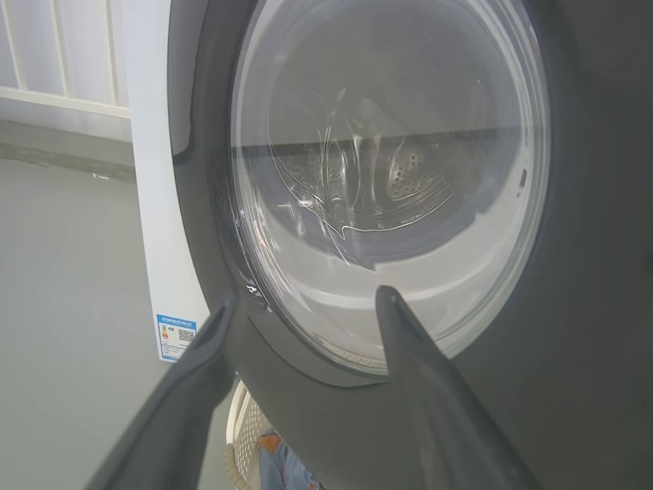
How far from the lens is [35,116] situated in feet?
4.526

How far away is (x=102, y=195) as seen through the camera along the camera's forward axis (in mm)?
1170

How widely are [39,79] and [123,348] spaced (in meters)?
1.206

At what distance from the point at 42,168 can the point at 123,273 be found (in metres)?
0.835

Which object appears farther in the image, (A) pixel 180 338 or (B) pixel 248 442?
(A) pixel 180 338

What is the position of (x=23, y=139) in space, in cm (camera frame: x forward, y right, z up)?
(128.5, -120.7, 42.2)

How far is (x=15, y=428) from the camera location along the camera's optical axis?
469mm

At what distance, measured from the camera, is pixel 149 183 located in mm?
440

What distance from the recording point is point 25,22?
3.663ft

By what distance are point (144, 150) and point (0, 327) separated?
0.546m

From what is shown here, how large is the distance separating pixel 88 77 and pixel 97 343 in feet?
3.613

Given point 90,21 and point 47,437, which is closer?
point 47,437

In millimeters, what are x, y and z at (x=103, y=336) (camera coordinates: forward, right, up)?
(656, -454, -187)

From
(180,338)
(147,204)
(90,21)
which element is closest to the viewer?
(147,204)

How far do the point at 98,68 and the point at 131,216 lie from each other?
60.4 centimetres

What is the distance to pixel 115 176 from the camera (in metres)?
1.300

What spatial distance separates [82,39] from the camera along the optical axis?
116.4 cm

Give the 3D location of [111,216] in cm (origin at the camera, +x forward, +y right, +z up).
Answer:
(106.6, -69.8, 9.2)

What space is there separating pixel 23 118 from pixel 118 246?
1.001 metres

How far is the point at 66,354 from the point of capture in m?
0.601

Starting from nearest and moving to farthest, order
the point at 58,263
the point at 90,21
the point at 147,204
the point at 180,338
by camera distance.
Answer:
the point at 147,204 < the point at 180,338 < the point at 58,263 < the point at 90,21

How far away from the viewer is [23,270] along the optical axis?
77.7 cm
